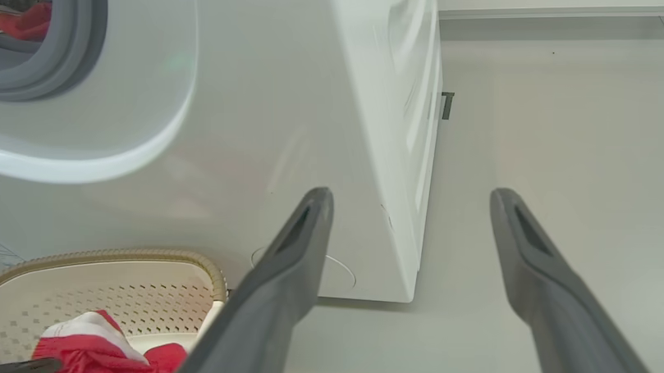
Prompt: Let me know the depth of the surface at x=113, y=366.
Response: 37.9 centimetres.

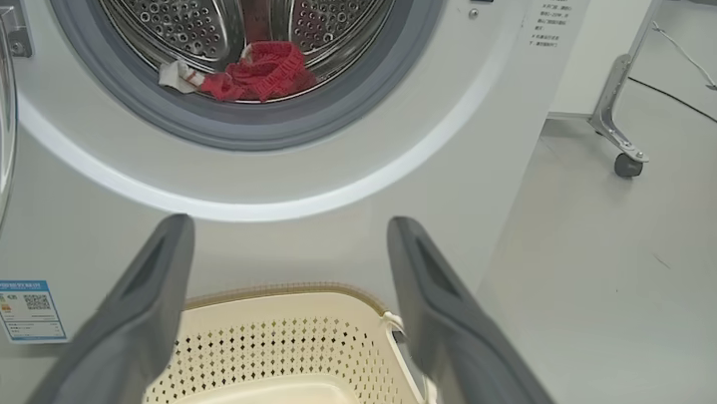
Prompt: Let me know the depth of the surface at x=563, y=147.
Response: 122.3 centimetres.

